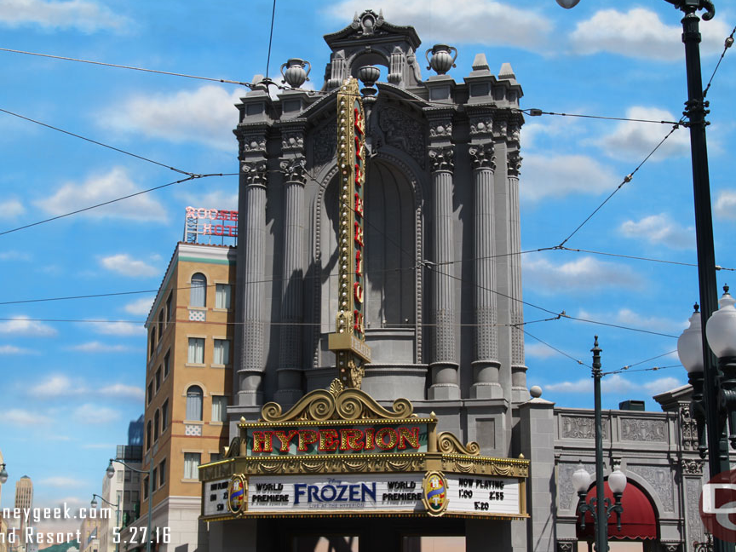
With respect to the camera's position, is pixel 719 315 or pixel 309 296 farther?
pixel 309 296

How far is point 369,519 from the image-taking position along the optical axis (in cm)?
4207

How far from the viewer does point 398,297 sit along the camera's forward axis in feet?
144

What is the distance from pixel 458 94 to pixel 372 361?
448 inches

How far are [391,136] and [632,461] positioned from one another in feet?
51.7

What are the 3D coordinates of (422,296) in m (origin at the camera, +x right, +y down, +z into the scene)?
(2.14, 0.81, 42.27)

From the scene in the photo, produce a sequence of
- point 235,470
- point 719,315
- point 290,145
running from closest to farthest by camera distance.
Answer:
point 719,315 < point 235,470 < point 290,145

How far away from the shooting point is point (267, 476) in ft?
121

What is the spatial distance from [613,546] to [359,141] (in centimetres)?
1766

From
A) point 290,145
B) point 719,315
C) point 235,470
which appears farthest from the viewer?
point 290,145

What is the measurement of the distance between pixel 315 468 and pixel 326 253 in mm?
10563

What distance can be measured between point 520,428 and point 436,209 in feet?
29.8

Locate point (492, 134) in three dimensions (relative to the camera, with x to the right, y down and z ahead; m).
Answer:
(4.90, -5.57, 42.61)

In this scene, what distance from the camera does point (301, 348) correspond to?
43.2m

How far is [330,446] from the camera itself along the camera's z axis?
36.5 m

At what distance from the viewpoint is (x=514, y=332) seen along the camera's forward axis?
137ft

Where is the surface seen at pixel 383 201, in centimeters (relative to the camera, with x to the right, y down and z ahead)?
(65, -310, 4495)

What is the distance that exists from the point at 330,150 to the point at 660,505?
18.8 m

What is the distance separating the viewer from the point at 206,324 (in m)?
47.5

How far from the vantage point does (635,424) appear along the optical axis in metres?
40.1

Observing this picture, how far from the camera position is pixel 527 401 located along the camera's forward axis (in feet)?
131

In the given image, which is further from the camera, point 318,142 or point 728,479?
point 318,142
